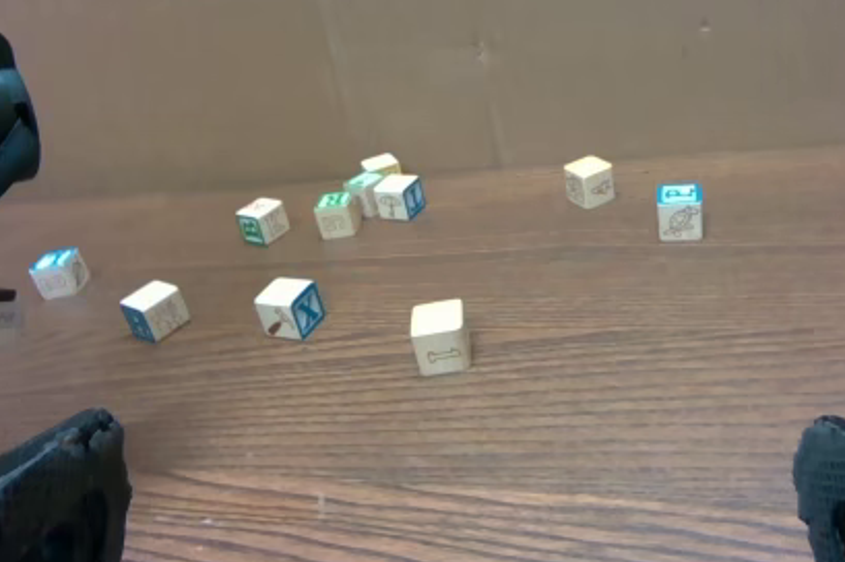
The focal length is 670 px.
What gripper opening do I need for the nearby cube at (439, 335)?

3.2 cm

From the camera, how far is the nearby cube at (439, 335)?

38.8 cm

